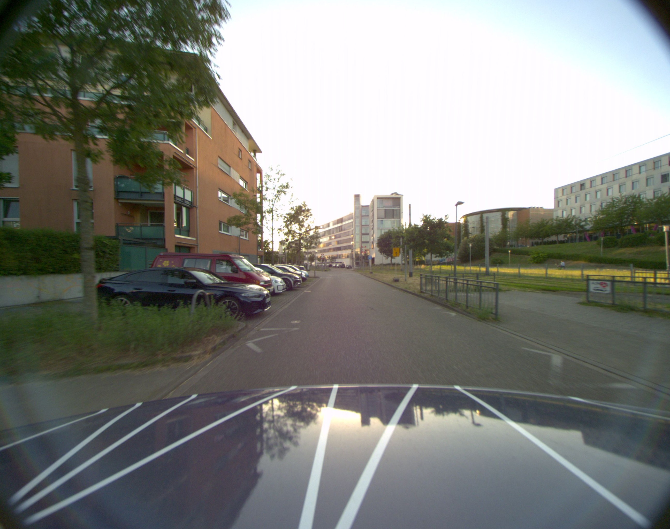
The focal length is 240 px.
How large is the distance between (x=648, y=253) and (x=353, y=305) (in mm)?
63470

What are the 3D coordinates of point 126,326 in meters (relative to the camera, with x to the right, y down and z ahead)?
(-4.21, 1.20, 4.73)

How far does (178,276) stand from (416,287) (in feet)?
43.3

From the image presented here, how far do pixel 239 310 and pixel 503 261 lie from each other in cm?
8096

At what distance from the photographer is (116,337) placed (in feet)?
13.2

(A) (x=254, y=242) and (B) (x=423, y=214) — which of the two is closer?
(B) (x=423, y=214)

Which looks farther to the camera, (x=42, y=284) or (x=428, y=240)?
(x=428, y=240)

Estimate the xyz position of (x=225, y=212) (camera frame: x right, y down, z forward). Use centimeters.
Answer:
(-1007, -491, 2136)

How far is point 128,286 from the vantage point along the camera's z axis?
20.9 feet

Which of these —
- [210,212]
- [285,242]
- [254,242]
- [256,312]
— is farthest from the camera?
[285,242]

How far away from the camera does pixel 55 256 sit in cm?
838

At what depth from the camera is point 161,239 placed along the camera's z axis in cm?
1424

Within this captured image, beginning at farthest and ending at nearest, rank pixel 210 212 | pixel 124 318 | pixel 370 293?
pixel 210 212, pixel 370 293, pixel 124 318

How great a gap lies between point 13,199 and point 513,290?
2714 centimetres

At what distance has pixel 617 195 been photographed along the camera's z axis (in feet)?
195

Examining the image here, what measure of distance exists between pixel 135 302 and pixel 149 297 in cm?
37

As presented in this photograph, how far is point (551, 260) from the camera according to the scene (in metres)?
55.8

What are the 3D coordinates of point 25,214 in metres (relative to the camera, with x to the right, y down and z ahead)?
(-17.14, -2.94, 12.99)

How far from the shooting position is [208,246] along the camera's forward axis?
729 inches

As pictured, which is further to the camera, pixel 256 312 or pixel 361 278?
pixel 361 278

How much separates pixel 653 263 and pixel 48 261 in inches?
2588

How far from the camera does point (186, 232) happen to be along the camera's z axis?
16.3 m

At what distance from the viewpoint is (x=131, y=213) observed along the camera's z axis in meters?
15.3
